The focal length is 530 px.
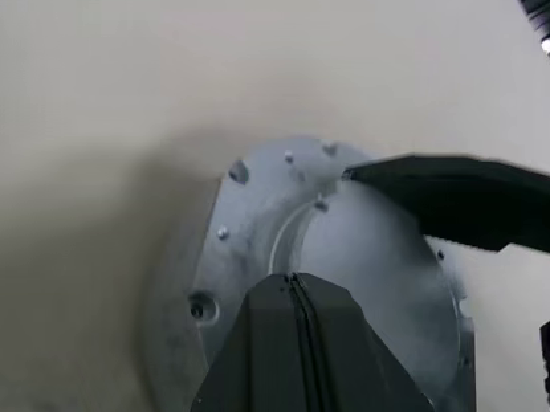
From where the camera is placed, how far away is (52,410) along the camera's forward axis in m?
0.100

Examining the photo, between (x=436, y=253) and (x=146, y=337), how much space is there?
0.082 meters

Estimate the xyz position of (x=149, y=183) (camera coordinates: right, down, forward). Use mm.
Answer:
(-33, -6, 137)

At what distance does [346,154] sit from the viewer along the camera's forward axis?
150 mm

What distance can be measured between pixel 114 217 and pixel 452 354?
9.1 cm

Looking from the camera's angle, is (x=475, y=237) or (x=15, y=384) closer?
(x=15, y=384)

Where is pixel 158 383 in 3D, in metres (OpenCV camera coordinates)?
(-0.027, 0.041, 0.116)

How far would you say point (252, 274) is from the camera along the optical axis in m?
0.113

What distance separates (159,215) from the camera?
0.136 metres

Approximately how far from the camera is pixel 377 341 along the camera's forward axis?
7.2 centimetres

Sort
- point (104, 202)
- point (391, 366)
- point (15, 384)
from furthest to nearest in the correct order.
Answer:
1. point (104, 202)
2. point (15, 384)
3. point (391, 366)

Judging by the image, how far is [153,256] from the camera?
0.131 meters

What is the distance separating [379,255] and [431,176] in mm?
26

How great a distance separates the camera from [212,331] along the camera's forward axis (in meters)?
0.105

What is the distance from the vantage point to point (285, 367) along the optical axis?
0.212 ft

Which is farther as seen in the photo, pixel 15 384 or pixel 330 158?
pixel 330 158

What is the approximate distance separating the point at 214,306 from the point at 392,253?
0.172 ft

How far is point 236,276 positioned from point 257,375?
4.9 centimetres

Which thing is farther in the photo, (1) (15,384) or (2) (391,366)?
(1) (15,384)

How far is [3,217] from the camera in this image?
0.106 meters

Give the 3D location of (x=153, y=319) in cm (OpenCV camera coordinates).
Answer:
(-2.9, 2.7, 11.9)

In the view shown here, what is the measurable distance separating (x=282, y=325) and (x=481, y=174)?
0.088 metres

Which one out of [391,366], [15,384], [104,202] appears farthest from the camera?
[104,202]
